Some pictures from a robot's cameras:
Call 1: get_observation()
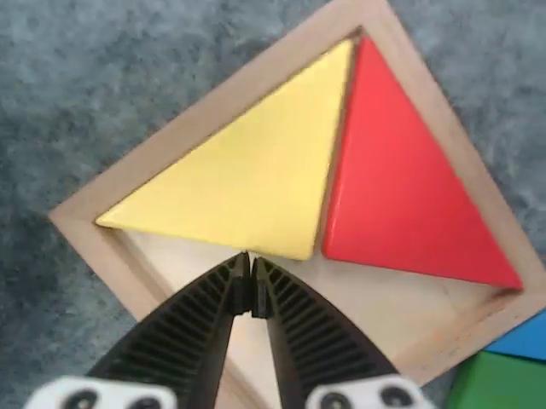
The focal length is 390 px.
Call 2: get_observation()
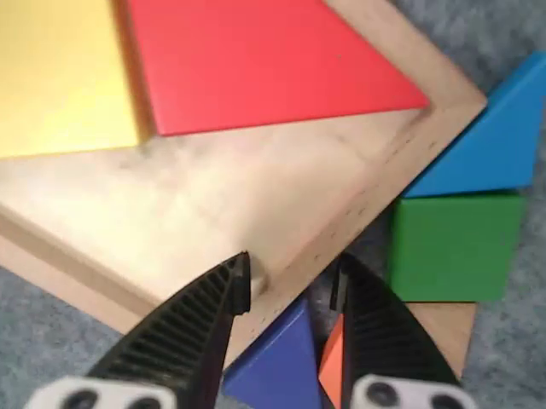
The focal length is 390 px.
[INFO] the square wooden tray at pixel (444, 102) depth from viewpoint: 9.7 centimetres
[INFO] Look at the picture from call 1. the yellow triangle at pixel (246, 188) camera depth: 12.9 centimetres
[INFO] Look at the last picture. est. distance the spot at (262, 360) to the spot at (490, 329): 7.9 centimetres
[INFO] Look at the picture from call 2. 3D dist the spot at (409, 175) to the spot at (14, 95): 10.4 centimetres
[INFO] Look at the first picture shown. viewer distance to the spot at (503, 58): 12.6 centimetres
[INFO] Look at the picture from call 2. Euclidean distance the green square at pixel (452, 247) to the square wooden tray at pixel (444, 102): 4.3 centimetres
